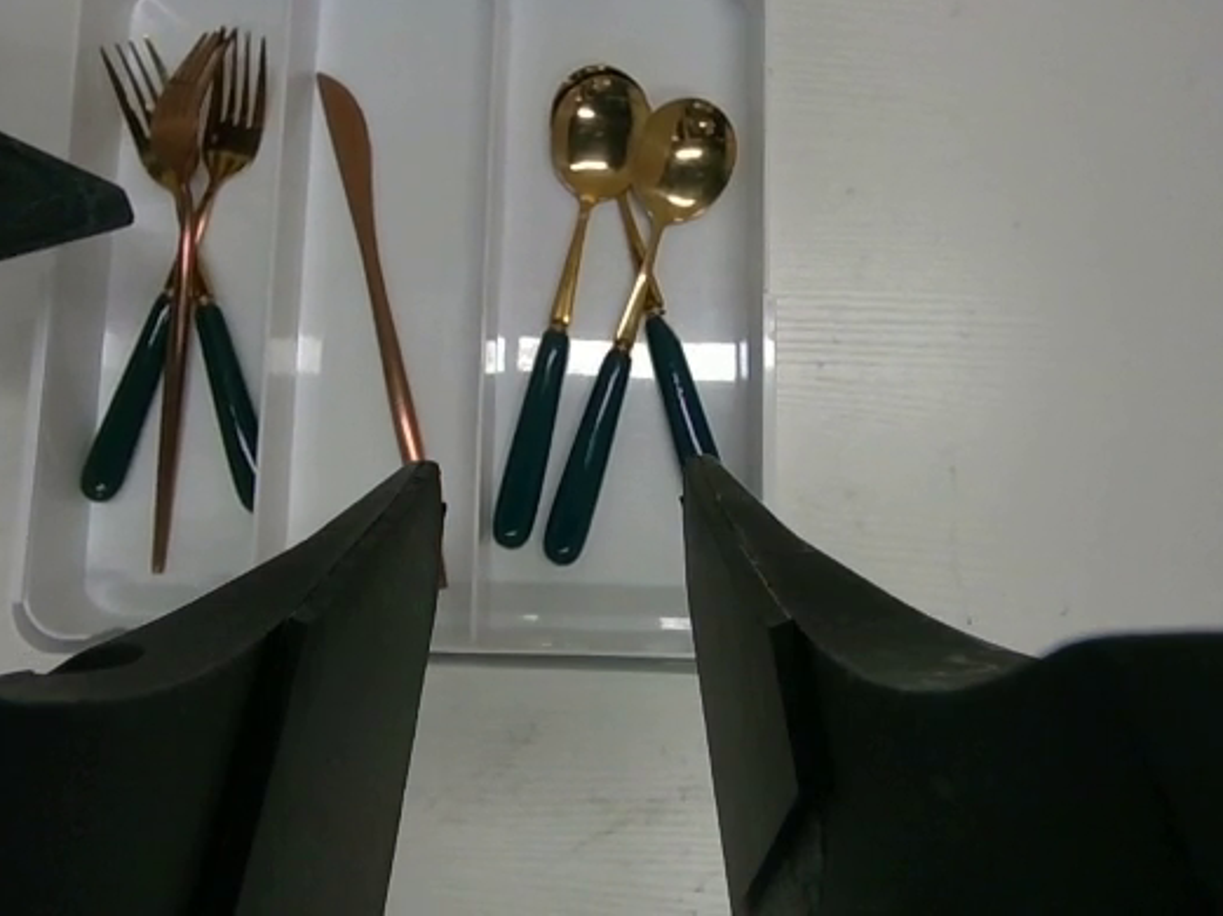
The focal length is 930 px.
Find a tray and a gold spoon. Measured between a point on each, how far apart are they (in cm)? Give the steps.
Tray: pixel (456, 36), depth ≈ 38.1 cm
Gold spoon: pixel (602, 111), depth ≈ 35.1 cm
Gap in the image plane ≈ 7.1 cm
Depth gap = 38.1 - 35.1 = 3.0 cm
Distance = sqrt(gap in the image plane^2 + depth gap^2) = sqrt(7.1^2 + 3.0^2) = 7.7 cm
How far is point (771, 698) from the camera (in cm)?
8.0
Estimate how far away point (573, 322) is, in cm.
36.6
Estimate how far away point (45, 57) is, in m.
0.39
